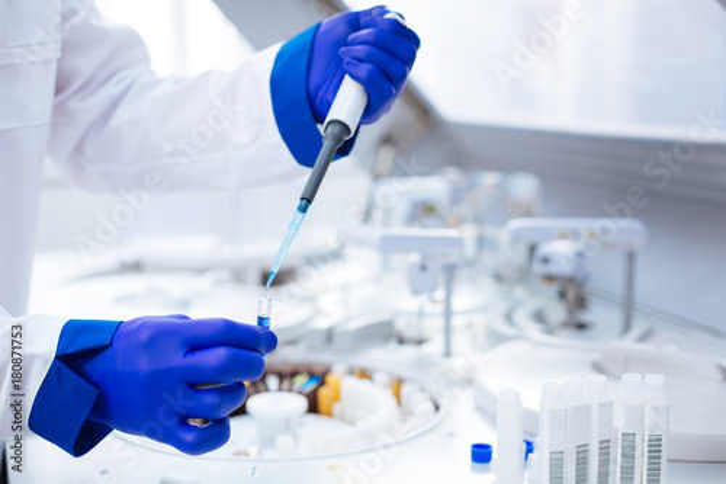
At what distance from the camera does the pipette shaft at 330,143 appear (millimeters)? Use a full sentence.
Measured from the camera, the pipette shaft at 330,143 is 1089 mm away.

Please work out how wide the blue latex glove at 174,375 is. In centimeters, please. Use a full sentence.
The blue latex glove at 174,375 is roughly 11.7 cm across.

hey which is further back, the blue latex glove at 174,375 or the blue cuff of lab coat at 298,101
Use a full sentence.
In terms of distance to the camera, between the blue latex glove at 174,375 and the blue cuff of lab coat at 298,101 the larger belongs to the blue cuff of lab coat.

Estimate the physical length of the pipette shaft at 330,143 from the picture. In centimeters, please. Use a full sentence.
The estimate for the length of the pipette shaft at 330,143 is 29.4 cm.

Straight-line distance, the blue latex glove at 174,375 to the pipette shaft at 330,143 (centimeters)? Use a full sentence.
The direct distance between the blue latex glove at 174,375 and the pipette shaft at 330,143 works out to 28.2 cm.

